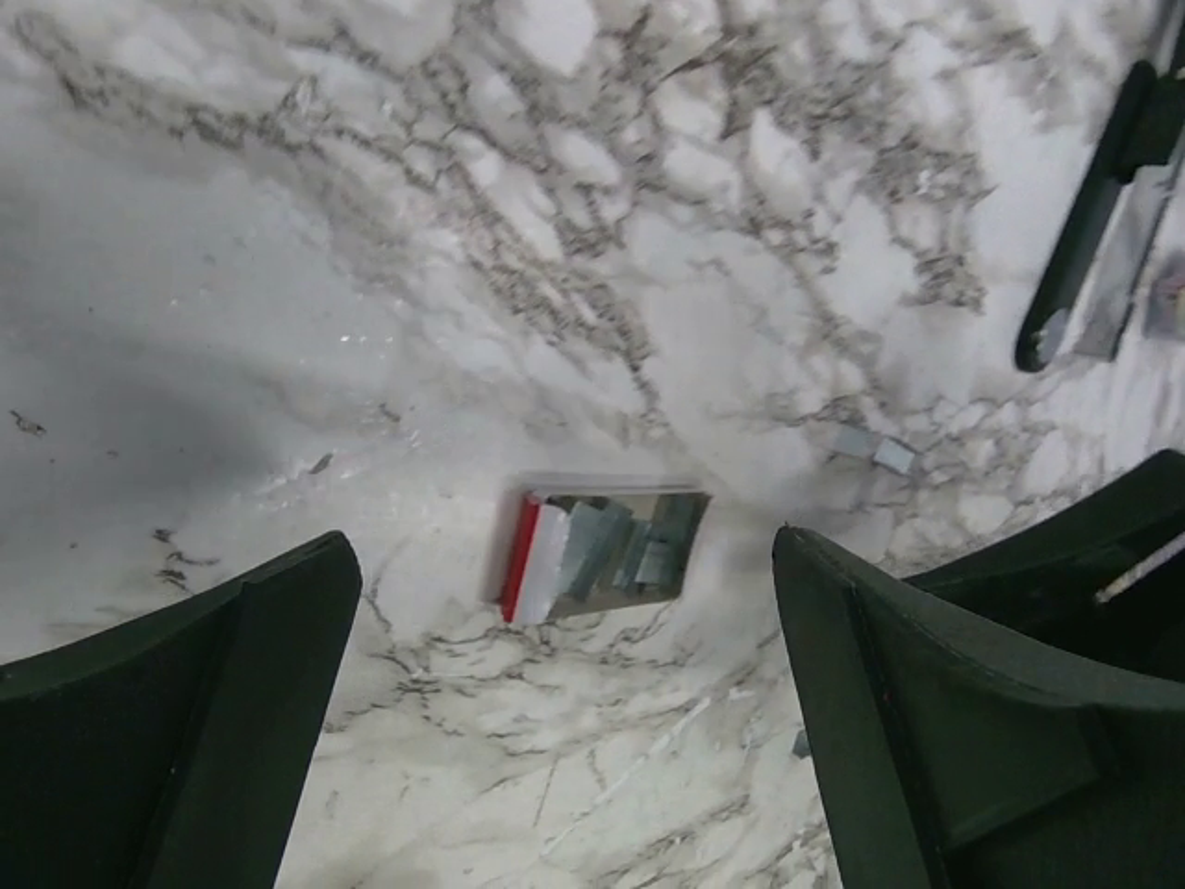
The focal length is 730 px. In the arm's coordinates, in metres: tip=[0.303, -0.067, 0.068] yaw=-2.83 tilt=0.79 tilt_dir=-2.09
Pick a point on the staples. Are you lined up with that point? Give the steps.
Staples: pixel (898, 456)
Where the gripper would land if it went straight down: (444, 462)
Gap right in the picture ~ 0.223 m
Gap up in the picture ~ -0.053 m
Picture right, in the arm's axes = (cos(yaw), sin(yaw)) = (cos(-2.83), sin(-2.83)) = (-0.952, -0.307)
Picture up, in the arm's axes = (-sin(yaw), cos(yaw)) = (0.307, -0.952)
Move = gap right * picture right + gap up * picture up = 0.223 * (-0.952, -0.307) + (-0.053) * (0.307, -0.952) = (-0.229, -0.018) m
New position = tip + move = (0.303, -0.067) + (-0.229, -0.018) = (0.074, -0.085) m
Distance to move = sqrt((-0.229)**2 + (-0.018)**2) = 0.230 m
Lined up (within 0.02 m)? 0.230 >= 0.02, so no
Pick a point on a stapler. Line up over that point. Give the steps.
Stapler: pixel (1082, 245)
Where the gripper would land if it went straight down: (444, 462)
Gap right in the picture ~ 0.347 m
Gap up in the picture ~ 0.035 m
Picture right, in the arm's axes = (cos(yaw), sin(yaw)) = (cos(-2.83), sin(-2.83)) = (-0.952, -0.307)
Picture up, in the arm's axes = (-sin(yaw), cos(yaw)) = (0.307, -0.952)
Move = gap right * picture right + gap up * picture up = 0.347 * (-0.952, -0.307) + 0.035 * (0.307, -0.952) = (-0.320, -0.140) m
New position = tip + move = (0.303, -0.067) + (-0.320, -0.140) = (-0.017, -0.207) m
Distance to move = sqrt((-0.320)**2 + (-0.140)**2) = 0.349 m
Lined up before the move (within 0.02 m)? 0.349 >= 0.02, so no
